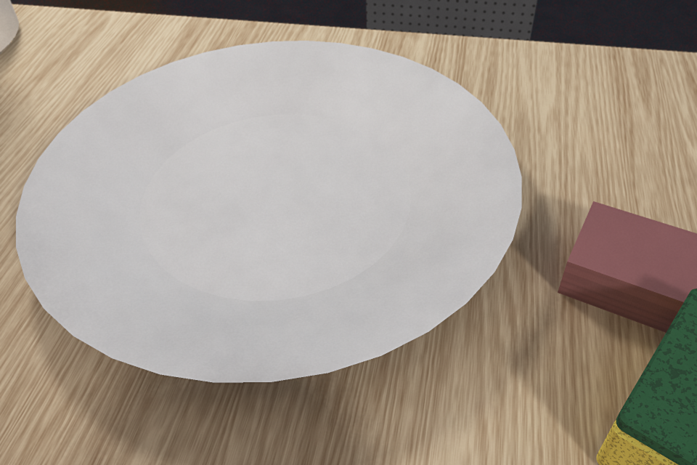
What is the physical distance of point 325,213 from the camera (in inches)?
10.94

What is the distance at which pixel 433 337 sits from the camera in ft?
0.78

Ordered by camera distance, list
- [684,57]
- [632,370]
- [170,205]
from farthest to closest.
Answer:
[684,57], [170,205], [632,370]

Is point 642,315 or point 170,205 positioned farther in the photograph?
point 170,205

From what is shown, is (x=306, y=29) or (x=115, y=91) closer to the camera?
(x=115, y=91)

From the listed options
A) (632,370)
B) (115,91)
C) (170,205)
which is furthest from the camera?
(115,91)

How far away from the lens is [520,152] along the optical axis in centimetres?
30.8

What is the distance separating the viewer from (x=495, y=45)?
37.5cm

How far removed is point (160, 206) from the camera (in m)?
0.28

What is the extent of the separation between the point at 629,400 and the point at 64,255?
203 mm

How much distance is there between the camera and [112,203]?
28.1 centimetres

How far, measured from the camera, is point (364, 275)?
0.25 metres

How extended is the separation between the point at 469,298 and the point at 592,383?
50mm

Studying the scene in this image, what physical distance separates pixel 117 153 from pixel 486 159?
0.17 m

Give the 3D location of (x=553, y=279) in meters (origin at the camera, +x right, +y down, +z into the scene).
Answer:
(0.080, 0.018, 0.255)

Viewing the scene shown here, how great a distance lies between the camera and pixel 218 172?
29.9 centimetres

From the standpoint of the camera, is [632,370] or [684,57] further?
[684,57]

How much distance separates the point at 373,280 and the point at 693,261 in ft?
0.38

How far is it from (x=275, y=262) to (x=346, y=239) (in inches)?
1.20

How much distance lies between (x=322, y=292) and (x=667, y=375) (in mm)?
119

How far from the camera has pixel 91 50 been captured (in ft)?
1.26

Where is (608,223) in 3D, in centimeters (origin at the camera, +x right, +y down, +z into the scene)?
(9.9, -0.3, 24.9)

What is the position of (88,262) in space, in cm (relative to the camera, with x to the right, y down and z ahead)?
(-10.0, 1.2, 25.1)
